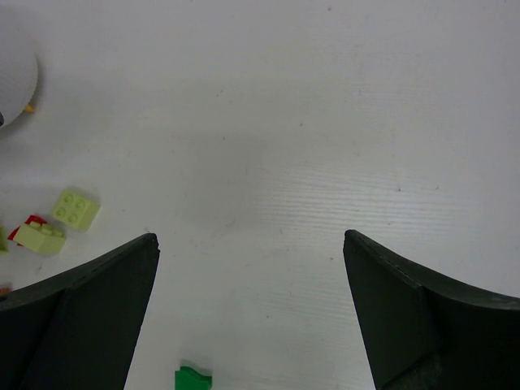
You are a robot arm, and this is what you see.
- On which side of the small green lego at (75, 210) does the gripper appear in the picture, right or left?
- right
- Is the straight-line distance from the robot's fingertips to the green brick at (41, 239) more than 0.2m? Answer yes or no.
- yes
